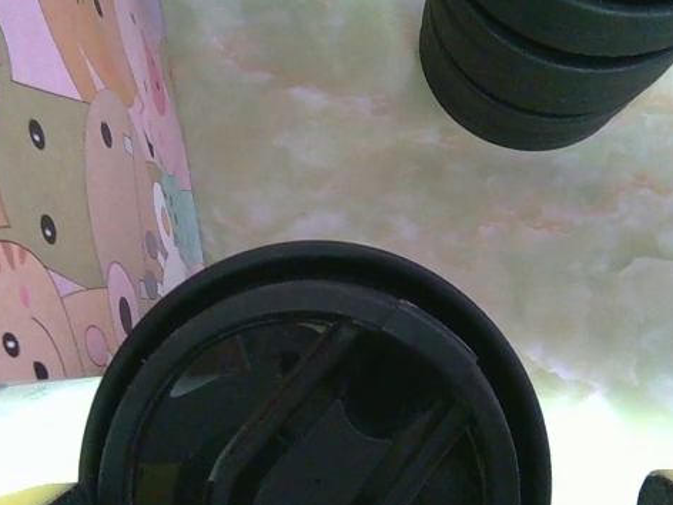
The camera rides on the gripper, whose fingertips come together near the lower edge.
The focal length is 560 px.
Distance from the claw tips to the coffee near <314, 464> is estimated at 11 mm.
